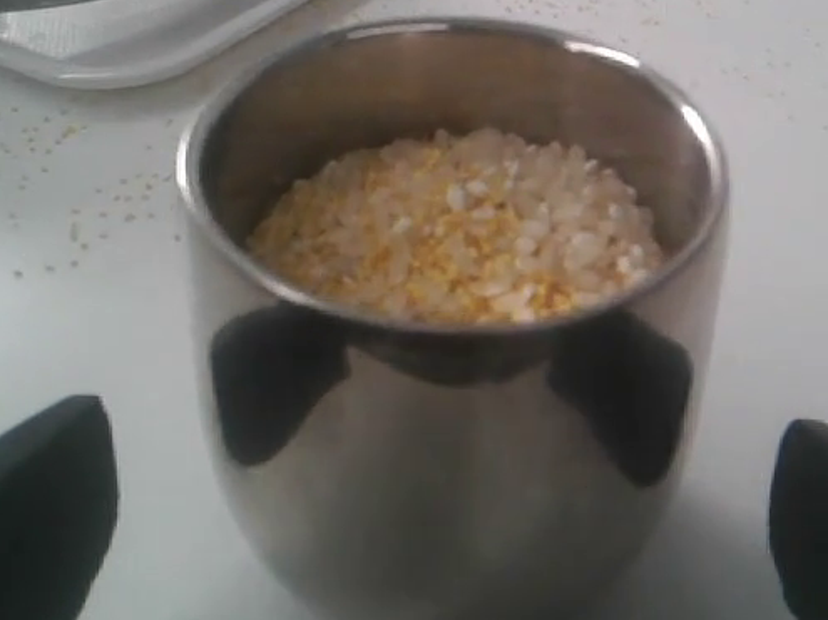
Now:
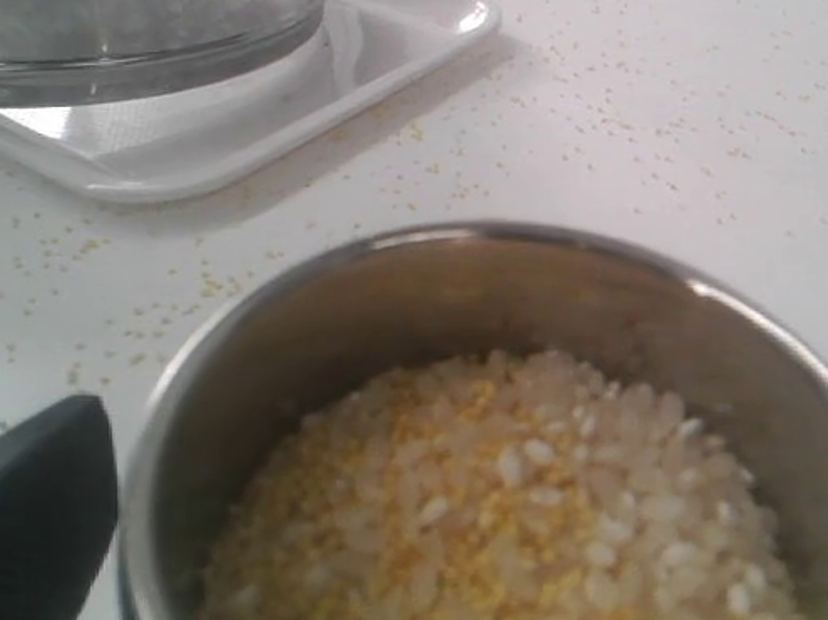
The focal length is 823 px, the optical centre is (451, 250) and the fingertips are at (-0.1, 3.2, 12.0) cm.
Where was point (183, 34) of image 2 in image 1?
out of view
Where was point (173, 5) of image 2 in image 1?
out of view
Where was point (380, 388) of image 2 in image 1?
[351, 159]
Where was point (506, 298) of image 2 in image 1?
[445, 92]
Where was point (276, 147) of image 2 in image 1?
[232, 34]
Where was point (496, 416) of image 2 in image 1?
[443, 169]
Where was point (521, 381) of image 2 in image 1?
[461, 148]
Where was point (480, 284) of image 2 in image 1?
[426, 78]
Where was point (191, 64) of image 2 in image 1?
out of view
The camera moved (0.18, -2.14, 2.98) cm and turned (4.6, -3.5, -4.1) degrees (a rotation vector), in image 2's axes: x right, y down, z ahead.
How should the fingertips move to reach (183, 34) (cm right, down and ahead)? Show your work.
Same point in image 1: out of view, so can't triangulate
Depth ≈ 26.7 cm
Right of the camera = (x − centre x) × depth ÷ focal length = (183 − 451) × 26.7 ÷ 823 = -8.7 cm
Down from the camera = (y − centre y) × depth ÷ focal length = (34 − 250) × 26.7 ÷ 823 = -7.0 cm
Offset = (right, down, depth) − fingertips = (-8.7, -7.0, 26.7) − (-0.1, 3.2, 12.0) = (-8.6, -10.2, 14.7) cm
Between the fingers? no
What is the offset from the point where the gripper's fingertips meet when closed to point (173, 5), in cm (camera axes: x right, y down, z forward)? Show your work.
Same point in image 1: out of view, so can't triangulate
Depth ≈ 25.9 cm
Right of the camera = (x − centre x) × depth ÷ focal length = (173 − 451) × 25.9 ÷ 823 = -8.7 cm
Down from the camera = (y − centre y) × depth ÷ focal length = (5 − 250) × 25.9 ÷ 823 = -7.7 cm
Offset = (right, down, depth) − fingertips = (-8.7, -7.7, 25.9) − (-0.1, 3.2, 12.0) = (-8.6, -10.9, 13.9) cm
Between the fingers? no
